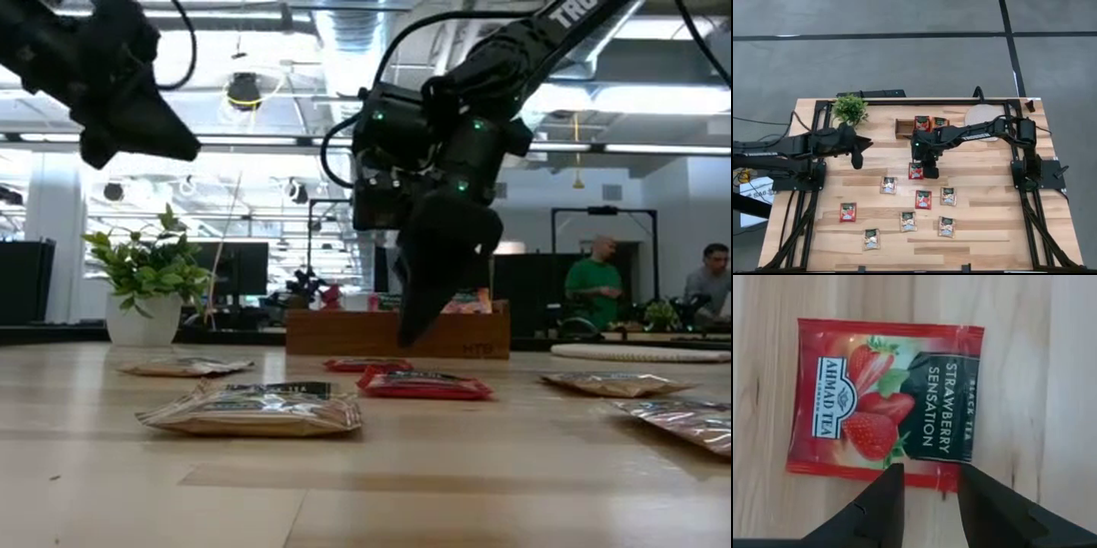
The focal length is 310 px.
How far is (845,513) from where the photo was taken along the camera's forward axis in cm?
6.7

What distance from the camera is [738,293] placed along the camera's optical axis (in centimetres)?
13.6

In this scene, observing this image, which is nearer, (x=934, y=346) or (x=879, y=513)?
(x=879, y=513)

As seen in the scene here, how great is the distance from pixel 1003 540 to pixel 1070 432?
0.071m

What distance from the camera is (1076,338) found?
0.411ft

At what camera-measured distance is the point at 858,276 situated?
13.2 cm

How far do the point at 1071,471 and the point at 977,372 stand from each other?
2.10 inches

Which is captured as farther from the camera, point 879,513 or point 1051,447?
point 1051,447

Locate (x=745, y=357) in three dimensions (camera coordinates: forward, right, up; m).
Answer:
(0.134, -0.075, 0.024)

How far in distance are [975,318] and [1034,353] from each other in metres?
0.027

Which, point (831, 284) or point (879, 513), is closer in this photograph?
point (879, 513)

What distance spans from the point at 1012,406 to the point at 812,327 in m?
0.089

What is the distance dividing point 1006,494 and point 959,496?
0.023 meters

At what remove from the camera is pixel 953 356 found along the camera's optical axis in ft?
0.413

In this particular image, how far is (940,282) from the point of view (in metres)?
0.130

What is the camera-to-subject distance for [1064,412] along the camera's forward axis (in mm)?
124

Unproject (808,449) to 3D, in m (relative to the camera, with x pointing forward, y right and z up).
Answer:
(0.128, -0.044, -0.016)

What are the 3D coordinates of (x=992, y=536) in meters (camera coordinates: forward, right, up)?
(0.075, 0.019, -0.030)

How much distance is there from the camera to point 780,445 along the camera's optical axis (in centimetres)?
13.2

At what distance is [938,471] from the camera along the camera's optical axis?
12.4 cm

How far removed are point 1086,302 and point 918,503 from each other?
0.341ft
